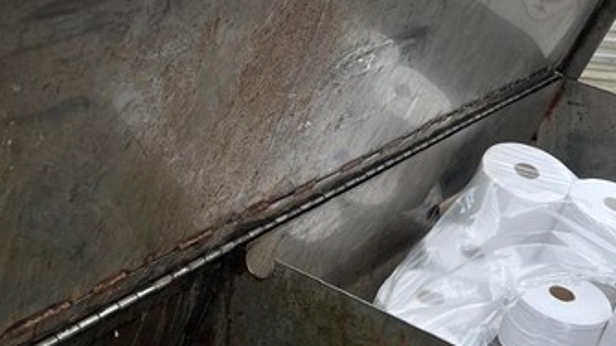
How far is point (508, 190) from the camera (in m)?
2.430
